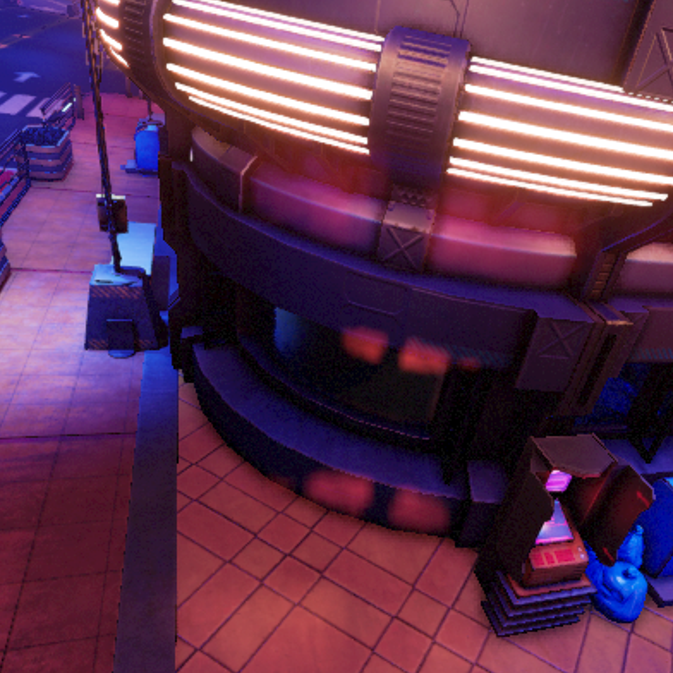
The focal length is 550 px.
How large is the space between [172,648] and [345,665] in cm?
156

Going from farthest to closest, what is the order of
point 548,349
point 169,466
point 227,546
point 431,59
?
point 169,466 → point 227,546 → point 548,349 → point 431,59

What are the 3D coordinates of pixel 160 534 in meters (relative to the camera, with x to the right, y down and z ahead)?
(-1.86, 2.14, 5.81)

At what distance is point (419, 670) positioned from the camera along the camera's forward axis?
4.68 meters

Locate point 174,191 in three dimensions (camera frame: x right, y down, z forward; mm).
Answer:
(-1894, -1656, 7105)

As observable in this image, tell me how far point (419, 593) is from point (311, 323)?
3.24 metres

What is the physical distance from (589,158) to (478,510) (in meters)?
3.68

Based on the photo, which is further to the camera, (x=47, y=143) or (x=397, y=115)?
(x=47, y=143)

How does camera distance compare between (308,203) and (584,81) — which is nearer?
(584,81)

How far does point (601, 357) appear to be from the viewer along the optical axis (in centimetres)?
495

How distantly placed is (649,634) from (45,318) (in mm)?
9734

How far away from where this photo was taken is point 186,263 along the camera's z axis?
794 cm

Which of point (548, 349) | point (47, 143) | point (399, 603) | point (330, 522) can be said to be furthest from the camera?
point (47, 143)

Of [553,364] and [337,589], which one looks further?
[337,589]

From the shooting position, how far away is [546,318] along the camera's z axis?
4.65m

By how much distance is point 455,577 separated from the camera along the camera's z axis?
5655 mm

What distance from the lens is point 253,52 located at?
167 inches

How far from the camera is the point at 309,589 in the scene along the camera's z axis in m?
5.37

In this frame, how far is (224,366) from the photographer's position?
24.8ft

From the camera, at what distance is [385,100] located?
3.85 metres

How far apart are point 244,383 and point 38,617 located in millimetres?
3349

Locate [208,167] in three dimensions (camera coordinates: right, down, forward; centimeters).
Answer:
(-134, -176, 644)

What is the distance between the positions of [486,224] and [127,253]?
7.31 metres
